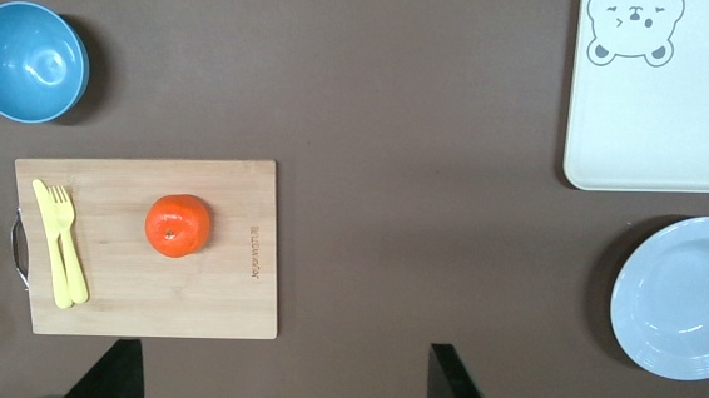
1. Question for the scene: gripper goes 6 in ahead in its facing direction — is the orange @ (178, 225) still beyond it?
Yes.
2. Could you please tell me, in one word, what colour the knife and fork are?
Yellow
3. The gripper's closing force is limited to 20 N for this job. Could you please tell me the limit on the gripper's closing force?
20 N
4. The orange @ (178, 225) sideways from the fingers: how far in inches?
5.9 to the left
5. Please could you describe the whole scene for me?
A wooden board on the left holds a round orange-red fruit or vegetable beside a knife and fork, with a blue bowl above it. On the right are a white tray with a bear drawing and a pale round plate. The dark tips of a gripper show at the bottom edge.
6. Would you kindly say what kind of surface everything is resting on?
A plain, grey-brown flat surface
